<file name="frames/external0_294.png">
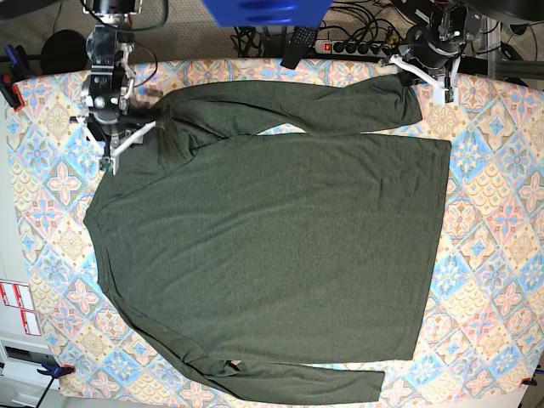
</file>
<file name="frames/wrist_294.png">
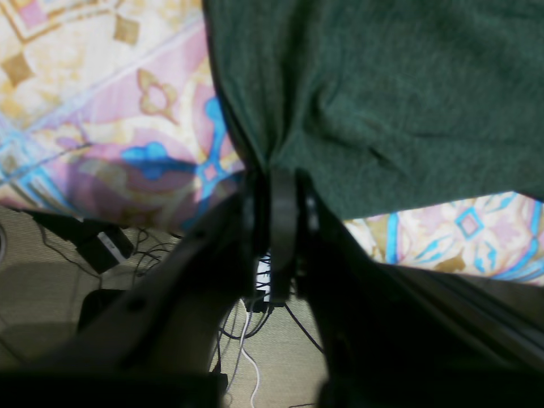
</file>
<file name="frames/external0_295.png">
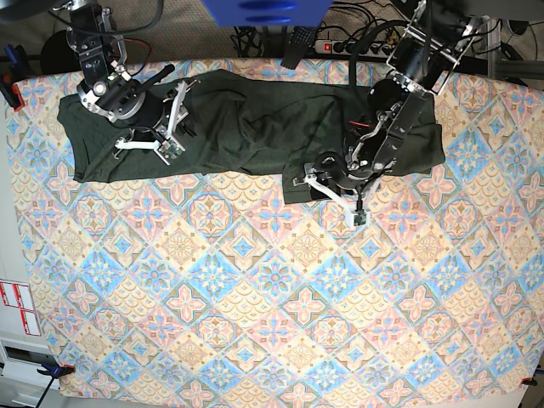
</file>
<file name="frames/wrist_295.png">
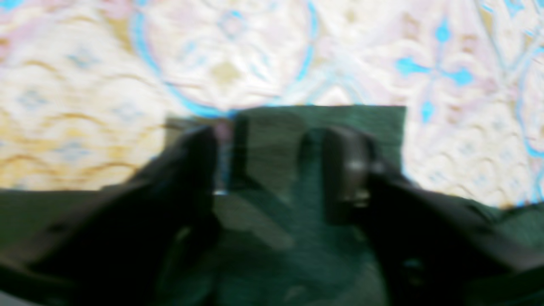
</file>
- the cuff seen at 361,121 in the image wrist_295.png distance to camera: 13.1 cm
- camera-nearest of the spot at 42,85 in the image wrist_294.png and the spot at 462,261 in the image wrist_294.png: The spot at 42,85 in the image wrist_294.png
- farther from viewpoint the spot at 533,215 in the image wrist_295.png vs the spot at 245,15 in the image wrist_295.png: The spot at 533,215 in the image wrist_295.png
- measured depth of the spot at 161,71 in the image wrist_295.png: 10.5 cm
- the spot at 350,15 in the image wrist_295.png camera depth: 12.0 cm
